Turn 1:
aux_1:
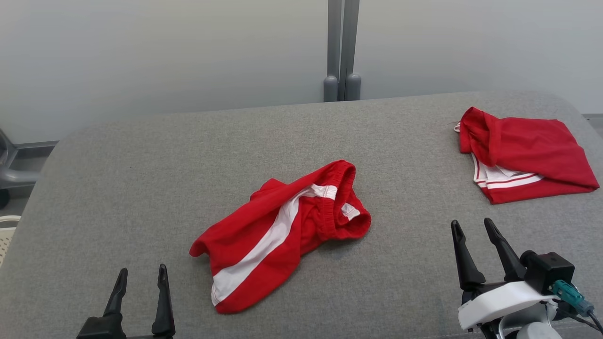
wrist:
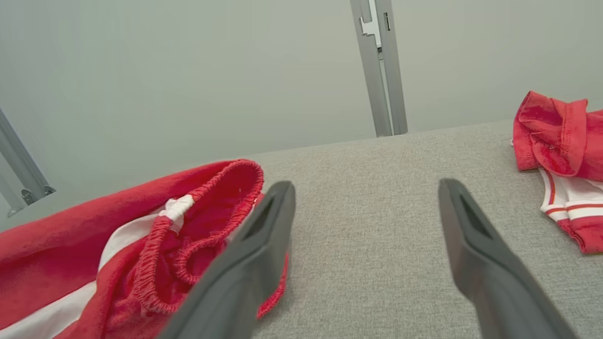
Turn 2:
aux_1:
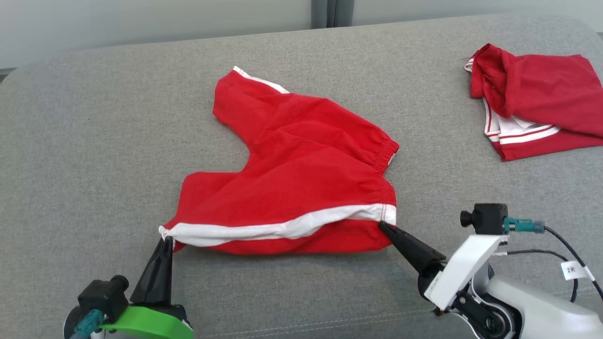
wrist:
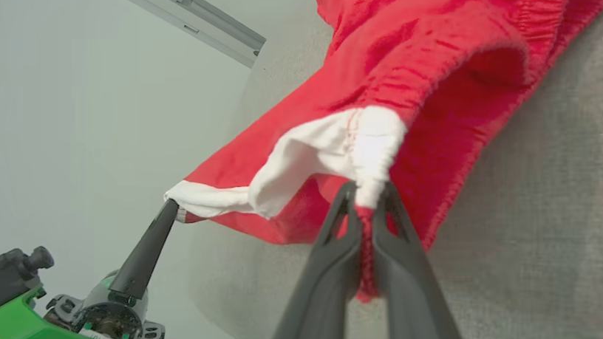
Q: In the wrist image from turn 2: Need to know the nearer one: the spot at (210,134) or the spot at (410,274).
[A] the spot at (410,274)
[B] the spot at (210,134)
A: A
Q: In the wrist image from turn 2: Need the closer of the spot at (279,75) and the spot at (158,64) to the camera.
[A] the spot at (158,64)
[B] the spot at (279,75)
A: B
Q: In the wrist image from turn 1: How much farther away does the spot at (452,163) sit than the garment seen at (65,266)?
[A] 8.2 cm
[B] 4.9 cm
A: A
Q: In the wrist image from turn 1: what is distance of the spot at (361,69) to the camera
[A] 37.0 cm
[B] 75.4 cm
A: B
